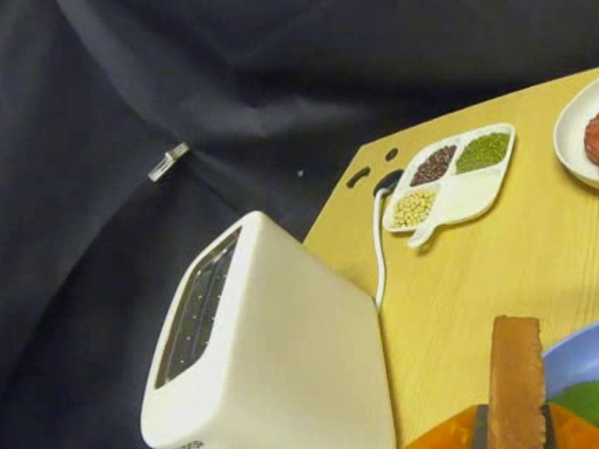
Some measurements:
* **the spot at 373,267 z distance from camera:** 49.6cm
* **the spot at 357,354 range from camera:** 33.9cm
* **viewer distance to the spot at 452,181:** 48.0cm
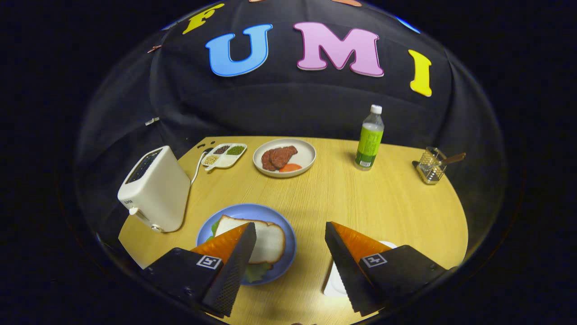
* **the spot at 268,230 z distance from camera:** 25.6cm
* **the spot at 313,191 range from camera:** 38.0cm
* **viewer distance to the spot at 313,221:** 30.3cm
